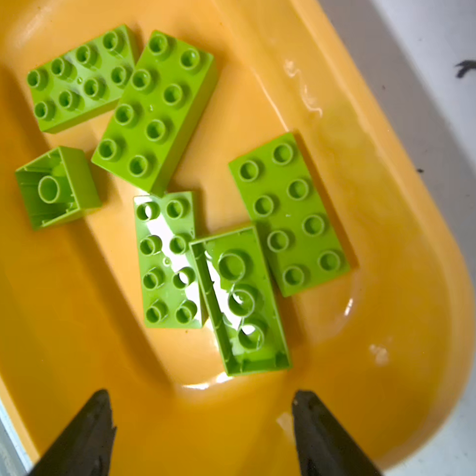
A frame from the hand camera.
fingertips to the upside-down green brick at 246,300 along approach axis: 2.3 in
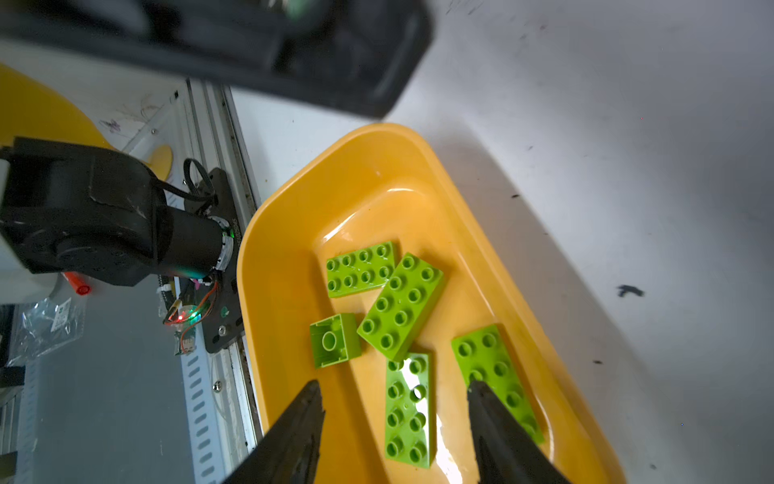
fingertips to the green lego along approach axis: 2.1 in
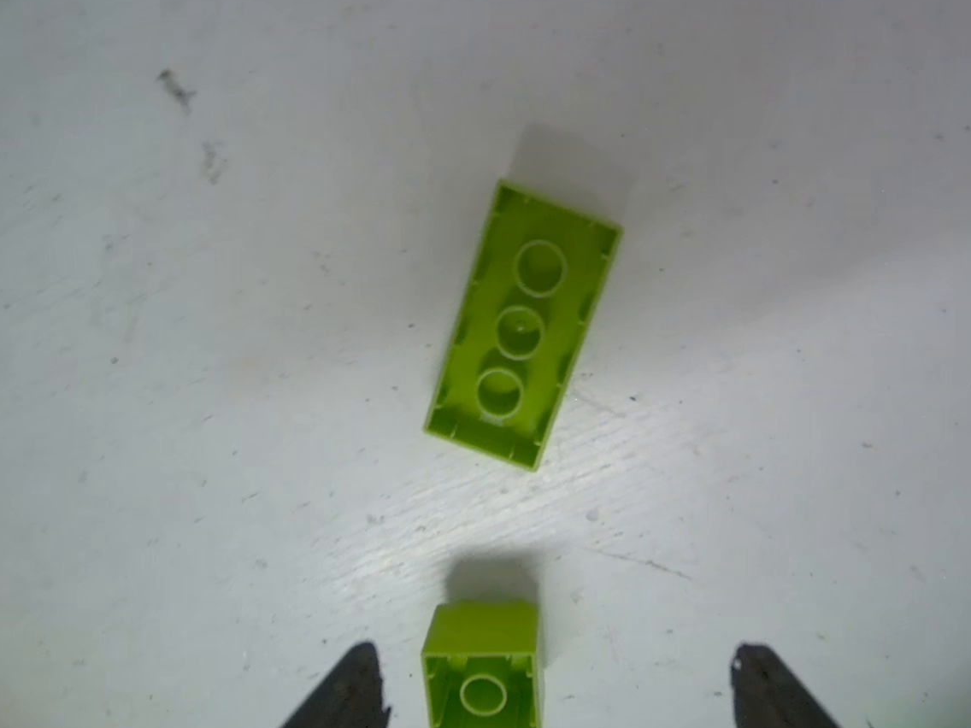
fingertips to the small square green brick at 483,680 along approach axis: 1.9 in
